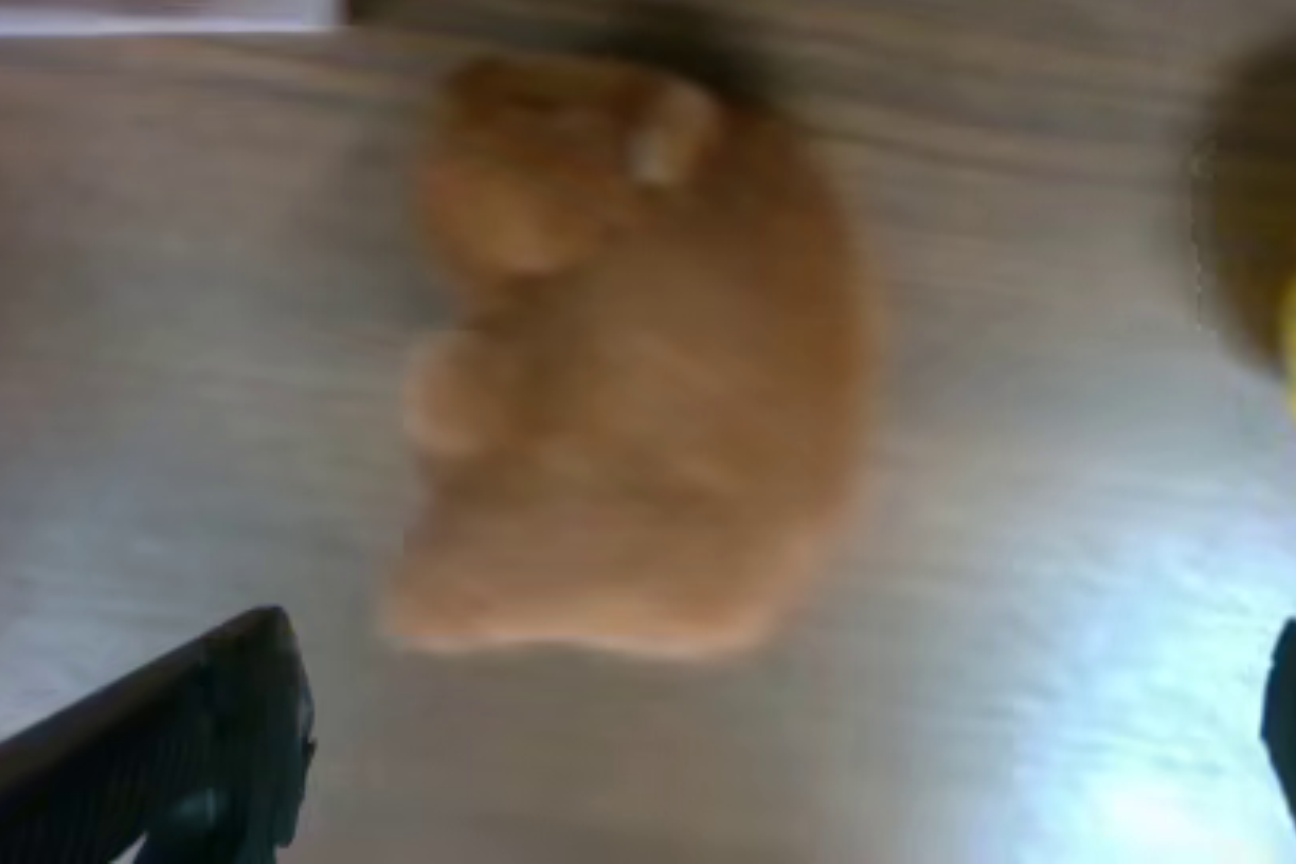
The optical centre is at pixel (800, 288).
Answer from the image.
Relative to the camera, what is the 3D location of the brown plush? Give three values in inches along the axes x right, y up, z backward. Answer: -1.1, -0.7, -6.7
